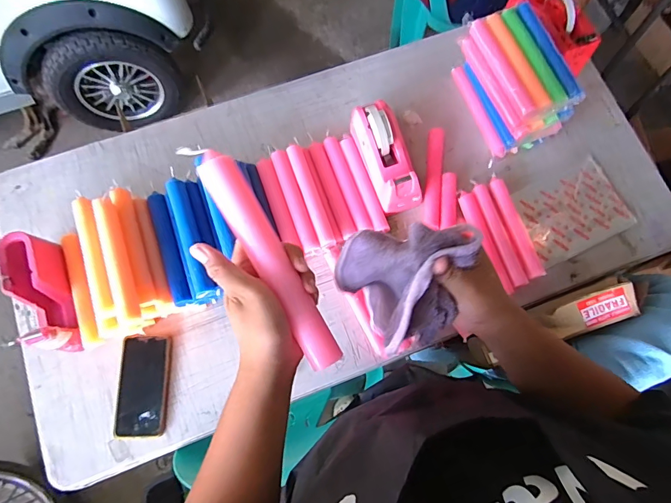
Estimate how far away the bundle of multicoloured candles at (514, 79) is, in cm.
70.5
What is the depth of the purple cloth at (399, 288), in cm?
31.9
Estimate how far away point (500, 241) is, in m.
0.696
